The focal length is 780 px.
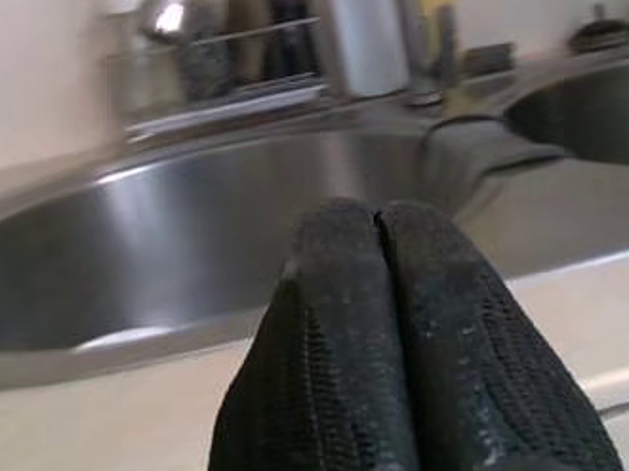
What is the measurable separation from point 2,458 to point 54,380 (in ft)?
0.150

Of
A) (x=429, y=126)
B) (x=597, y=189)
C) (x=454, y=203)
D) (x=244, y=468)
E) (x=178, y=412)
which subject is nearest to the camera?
(x=244, y=468)

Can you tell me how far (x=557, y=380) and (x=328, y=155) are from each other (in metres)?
0.599

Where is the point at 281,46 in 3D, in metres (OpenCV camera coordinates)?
(-0.030, -0.170, 0.689)

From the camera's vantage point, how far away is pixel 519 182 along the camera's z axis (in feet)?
1.362

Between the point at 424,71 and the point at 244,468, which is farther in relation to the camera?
the point at 424,71

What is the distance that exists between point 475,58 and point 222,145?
259mm

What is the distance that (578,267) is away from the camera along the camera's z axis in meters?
0.288

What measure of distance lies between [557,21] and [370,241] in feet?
2.493

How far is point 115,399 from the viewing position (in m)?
0.274

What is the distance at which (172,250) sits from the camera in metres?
0.678

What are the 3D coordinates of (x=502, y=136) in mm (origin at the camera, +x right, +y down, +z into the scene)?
(125, -66, 514)

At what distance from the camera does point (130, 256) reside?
2.176ft

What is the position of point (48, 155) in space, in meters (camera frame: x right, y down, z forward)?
(-0.261, -0.079, 0.766)

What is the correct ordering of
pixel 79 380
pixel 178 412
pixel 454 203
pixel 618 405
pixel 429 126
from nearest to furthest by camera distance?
pixel 618 405, pixel 178 412, pixel 79 380, pixel 454 203, pixel 429 126

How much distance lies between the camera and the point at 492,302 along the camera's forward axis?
0.238 ft

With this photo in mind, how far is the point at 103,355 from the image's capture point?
0.309 metres

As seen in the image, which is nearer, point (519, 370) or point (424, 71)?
point (519, 370)

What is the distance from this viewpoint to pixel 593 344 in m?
0.239

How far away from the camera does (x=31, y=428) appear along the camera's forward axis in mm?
268

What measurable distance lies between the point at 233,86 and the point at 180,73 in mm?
51

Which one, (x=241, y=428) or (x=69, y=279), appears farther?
(x=69, y=279)

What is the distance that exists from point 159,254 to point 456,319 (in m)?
0.622
